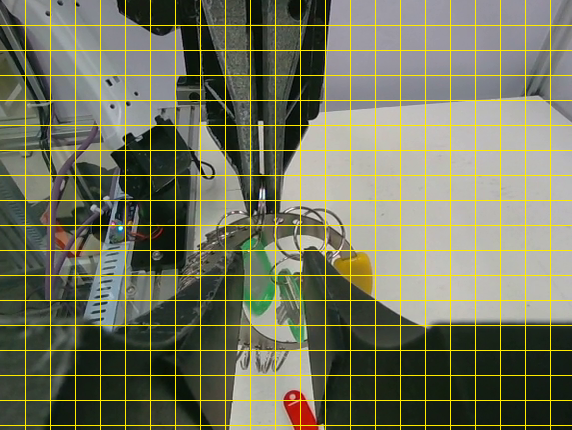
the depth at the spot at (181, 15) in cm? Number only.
17.9

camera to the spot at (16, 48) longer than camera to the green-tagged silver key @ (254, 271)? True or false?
true

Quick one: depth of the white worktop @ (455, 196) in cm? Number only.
59.4

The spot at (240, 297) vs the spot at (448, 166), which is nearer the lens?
spot at (240, 297)

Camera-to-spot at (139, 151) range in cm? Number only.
44.6

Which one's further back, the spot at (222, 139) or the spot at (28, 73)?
spot at (28, 73)

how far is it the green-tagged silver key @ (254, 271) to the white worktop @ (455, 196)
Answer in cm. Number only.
51.3

